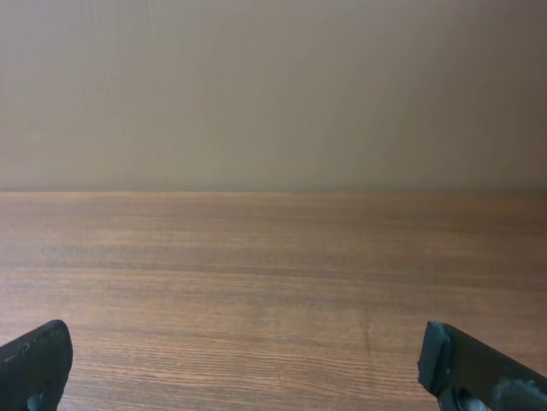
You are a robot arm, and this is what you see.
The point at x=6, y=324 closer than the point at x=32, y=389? no
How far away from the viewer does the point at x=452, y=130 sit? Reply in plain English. About 57.9 centimeters.
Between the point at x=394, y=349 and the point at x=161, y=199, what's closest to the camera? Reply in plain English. Pretty sure it's the point at x=394, y=349.
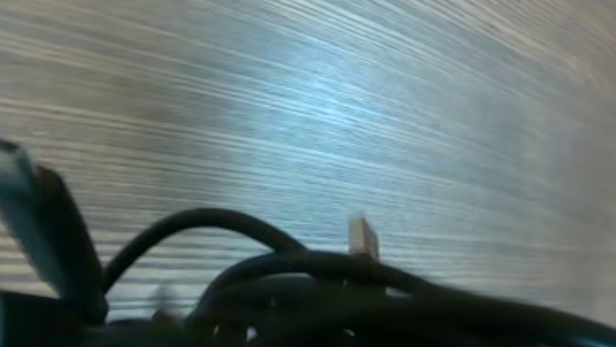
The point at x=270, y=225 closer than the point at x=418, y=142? yes
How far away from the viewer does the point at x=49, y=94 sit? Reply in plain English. About 16.9 centimeters.
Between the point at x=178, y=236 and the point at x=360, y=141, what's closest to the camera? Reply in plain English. Pretty sure it's the point at x=178, y=236.
